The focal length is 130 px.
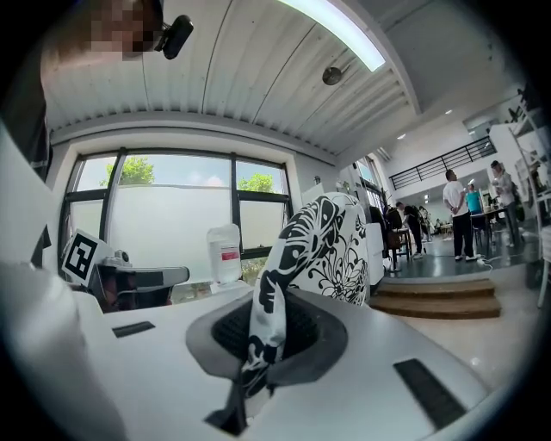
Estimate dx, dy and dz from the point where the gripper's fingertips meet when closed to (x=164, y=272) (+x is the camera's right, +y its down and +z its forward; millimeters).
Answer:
(-138, 12, 34)

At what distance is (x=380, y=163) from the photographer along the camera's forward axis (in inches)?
187.95

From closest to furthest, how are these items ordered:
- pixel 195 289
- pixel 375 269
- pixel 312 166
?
1. pixel 195 289
2. pixel 375 269
3. pixel 312 166

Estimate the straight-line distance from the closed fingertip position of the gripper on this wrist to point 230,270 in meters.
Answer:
0.98

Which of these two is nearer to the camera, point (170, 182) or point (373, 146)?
point (170, 182)

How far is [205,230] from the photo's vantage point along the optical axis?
59.77 inches

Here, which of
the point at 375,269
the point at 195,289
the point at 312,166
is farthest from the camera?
the point at 312,166

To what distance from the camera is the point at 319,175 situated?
2240 mm

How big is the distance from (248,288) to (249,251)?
0.74 m

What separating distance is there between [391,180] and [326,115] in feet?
18.84

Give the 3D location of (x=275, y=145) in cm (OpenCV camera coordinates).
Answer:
(5.5, -125.2, 187.9)

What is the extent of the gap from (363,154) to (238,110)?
89.14 inches

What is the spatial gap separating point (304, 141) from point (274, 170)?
0.78 m

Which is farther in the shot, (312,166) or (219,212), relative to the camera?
(312,166)

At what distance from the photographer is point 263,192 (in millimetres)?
1923

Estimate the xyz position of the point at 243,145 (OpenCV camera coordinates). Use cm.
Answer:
(-41.7, -112.9, 167.3)

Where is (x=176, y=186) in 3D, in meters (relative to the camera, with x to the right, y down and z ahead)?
(-1.228, -0.486, 1.427)

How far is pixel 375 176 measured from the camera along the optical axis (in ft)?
16.23

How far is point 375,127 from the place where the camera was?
1.58 meters

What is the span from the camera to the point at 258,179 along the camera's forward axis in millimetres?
2006

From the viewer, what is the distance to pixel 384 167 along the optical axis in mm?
4882

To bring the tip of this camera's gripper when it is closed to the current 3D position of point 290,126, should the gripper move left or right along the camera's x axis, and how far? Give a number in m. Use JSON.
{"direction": "right", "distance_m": 0.286}

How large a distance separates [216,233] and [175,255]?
828 millimetres

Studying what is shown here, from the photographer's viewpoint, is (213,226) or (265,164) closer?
(213,226)

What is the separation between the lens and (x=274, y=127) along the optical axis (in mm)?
1721

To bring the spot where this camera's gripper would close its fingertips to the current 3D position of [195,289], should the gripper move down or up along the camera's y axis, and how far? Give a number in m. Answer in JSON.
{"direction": "down", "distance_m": 0.743}

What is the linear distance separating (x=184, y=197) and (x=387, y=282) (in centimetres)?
332.9
